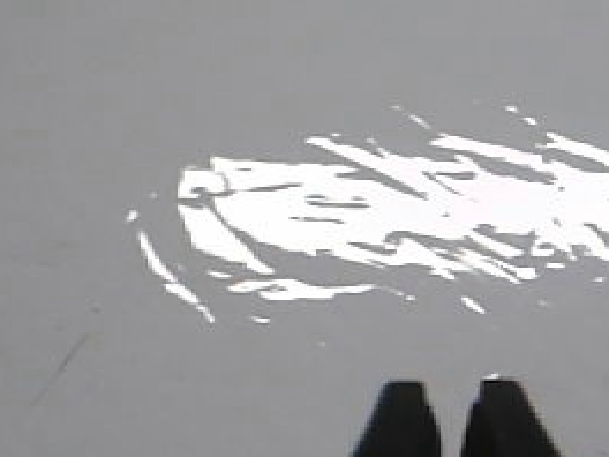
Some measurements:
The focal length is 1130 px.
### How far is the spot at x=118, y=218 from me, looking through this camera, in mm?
246 millimetres

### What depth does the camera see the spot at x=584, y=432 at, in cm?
24.3 centimetres

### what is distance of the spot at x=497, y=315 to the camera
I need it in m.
0.252 metres

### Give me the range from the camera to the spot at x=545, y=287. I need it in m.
0.256 metres

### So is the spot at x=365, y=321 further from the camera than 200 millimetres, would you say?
yep

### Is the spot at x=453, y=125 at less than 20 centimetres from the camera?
nope

